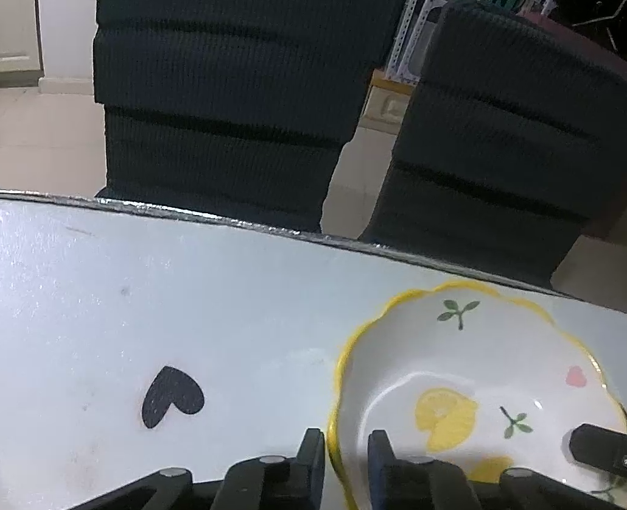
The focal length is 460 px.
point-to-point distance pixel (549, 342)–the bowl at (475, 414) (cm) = 5
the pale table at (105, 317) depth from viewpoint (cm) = 22
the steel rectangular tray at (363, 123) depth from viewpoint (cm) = can't see any steel rectangular tray
